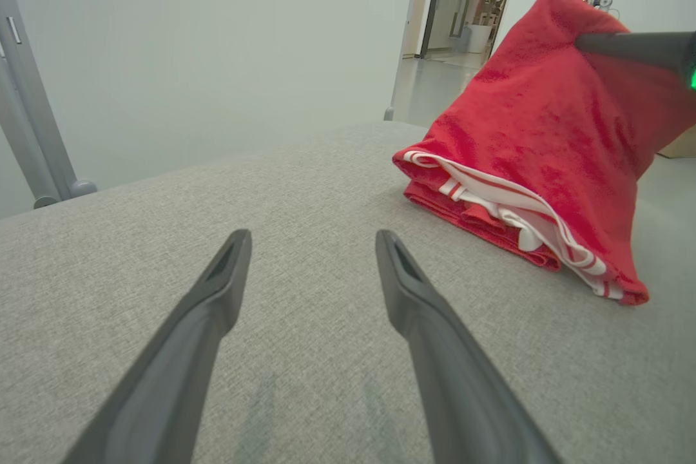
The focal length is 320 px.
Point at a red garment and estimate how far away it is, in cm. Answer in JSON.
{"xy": [525, 166], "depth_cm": 23.9}
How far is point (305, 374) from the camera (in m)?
0.15
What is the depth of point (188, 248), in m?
0.22
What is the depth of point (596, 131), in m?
0.23
